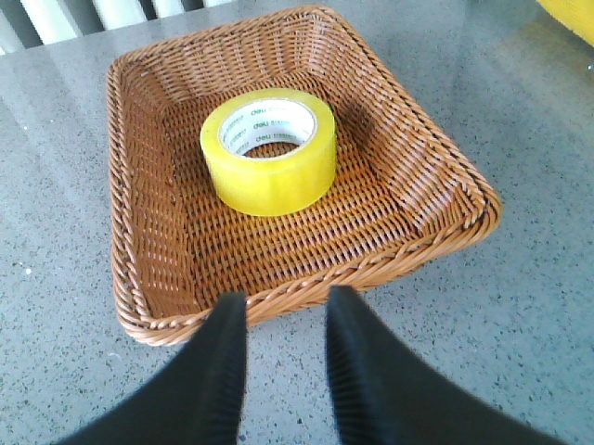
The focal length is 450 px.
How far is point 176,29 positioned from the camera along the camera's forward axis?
0.628 meters

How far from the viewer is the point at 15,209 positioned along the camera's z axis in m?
0.421

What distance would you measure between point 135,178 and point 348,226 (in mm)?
167

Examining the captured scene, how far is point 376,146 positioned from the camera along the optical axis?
15.31 inches

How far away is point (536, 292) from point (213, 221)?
241mm

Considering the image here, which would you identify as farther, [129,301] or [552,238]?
[552,238]

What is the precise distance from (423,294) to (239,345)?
24.6cm

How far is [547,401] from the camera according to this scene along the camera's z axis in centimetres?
26.4

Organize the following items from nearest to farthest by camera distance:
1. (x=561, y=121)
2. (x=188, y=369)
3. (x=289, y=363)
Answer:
(x=188, y=369) < (x=289, y=363) < (x=561, y=121)

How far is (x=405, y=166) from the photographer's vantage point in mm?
356

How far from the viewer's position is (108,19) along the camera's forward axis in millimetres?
654

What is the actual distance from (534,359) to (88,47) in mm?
625

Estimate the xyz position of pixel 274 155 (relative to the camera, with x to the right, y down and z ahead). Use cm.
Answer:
(-2.1, -4.3, 41.8)

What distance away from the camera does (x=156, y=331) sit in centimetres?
24.5

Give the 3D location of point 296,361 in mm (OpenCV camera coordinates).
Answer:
(-1, 104, 297)

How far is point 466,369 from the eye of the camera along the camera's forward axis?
0.281 meters

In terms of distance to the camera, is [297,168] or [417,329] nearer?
[417,329]

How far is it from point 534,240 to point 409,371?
0.307 meters

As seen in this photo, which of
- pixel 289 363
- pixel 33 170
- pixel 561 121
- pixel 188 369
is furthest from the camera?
pixel 33 170

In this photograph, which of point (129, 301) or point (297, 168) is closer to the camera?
point (129, 301)

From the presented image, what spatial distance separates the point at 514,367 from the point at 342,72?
29.7cm

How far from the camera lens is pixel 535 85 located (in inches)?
18.10

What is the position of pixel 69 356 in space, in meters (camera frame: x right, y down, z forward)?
(-0.157, 0.106, 0.316)
